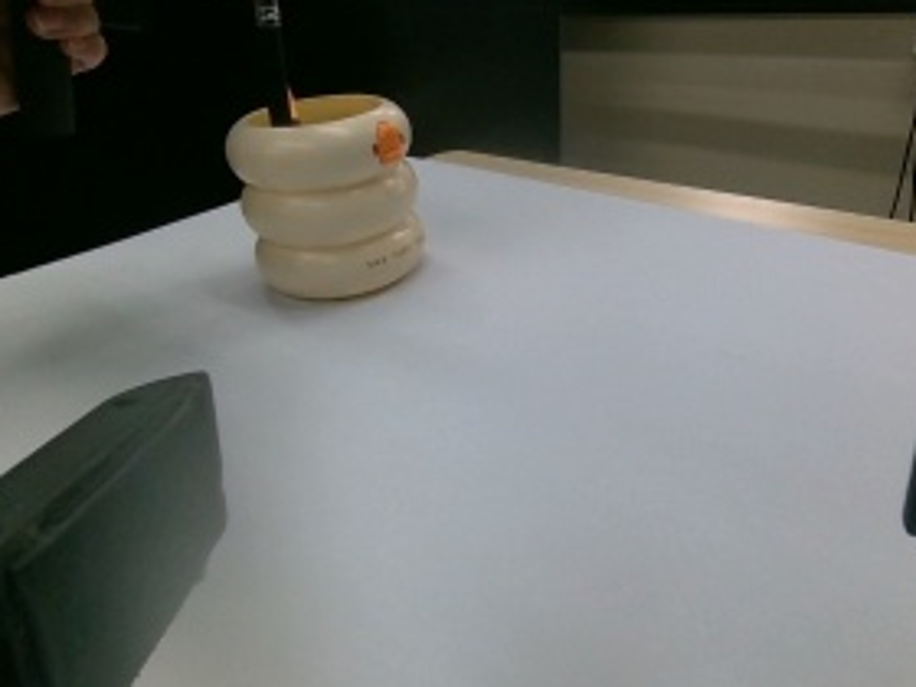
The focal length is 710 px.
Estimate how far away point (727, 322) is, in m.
0.346
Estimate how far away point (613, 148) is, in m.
1.751
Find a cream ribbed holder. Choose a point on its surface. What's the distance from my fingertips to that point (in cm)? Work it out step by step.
Where the fingertips would meet: at (555, 391), depth ≈ 11.2 cm
Cream ribbed holder: at (325, 171), depth ≈ 36.6 cm
Ahead = object depth - fingertip depth = 36.6 - 11.2 = 25.4 cm
Right of the fingertips ≈ -9.8 cm
Down from the fingertips ≈ -9.8 cm
Distance = √(ahead² + right² + down²) = √(25.4² + (-9.8)² + (-9.8)²) = 28.9 cm
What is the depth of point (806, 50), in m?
1.373
